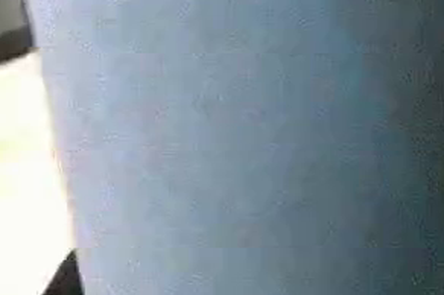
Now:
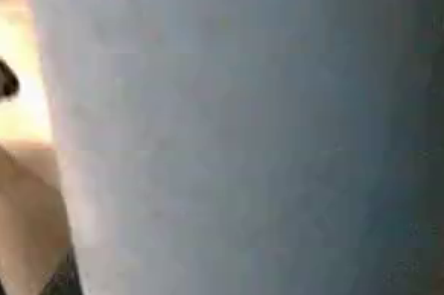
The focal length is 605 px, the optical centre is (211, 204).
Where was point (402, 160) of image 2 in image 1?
on the gripper
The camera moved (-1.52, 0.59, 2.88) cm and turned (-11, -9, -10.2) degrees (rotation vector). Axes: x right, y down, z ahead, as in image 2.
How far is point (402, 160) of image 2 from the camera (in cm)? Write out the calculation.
Same point in image 1: it moves with the camera, so can't triangulate
Depth by eye ≈ 4.3 cm
